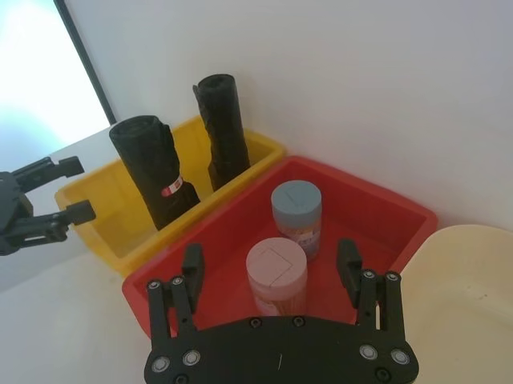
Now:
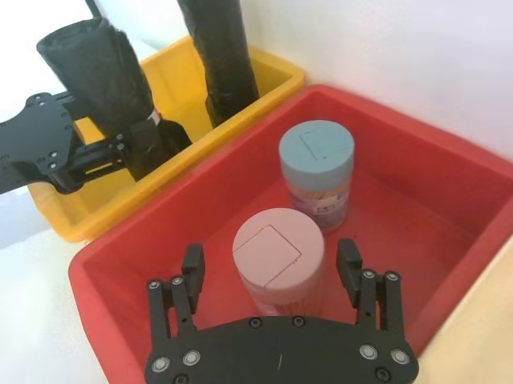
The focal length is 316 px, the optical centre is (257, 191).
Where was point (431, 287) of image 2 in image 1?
hidden
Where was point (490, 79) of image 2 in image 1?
[399, 155]
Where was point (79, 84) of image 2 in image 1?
[136, 160]
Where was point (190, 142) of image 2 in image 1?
[198, 198]
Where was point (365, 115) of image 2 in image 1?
[328, 177]
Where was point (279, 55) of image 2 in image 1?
[264, 134]
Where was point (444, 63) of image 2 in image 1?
[373, 145]
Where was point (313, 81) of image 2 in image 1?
[290, 153]
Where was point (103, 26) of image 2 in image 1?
[156, 122]
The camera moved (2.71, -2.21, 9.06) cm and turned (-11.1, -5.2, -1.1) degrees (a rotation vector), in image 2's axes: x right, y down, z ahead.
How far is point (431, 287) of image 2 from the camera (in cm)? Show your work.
Match in image 1: hidden, so can't triangulate
Depth by eye ~ 20.9 cm
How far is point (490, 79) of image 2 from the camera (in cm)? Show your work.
Match in image 1: (399, 155)
Lens distortion: small
With the camera's turn undone = (399, 155) rotated by (11.1, 5.2, 1.1) degrees = (444, 91)
Parallax in x = 444 - 490 = -46 px
Pixels from centre = 444 - 257 = 187 px
Depth = (focal length * move right - pixels from centre * move ahead) / parallax = (316 * 2.71 - 187 * 9.06) / (-46) = (856.36 - 1694.22) / (-46) = -837.86 / (-46) = 18.2 cm
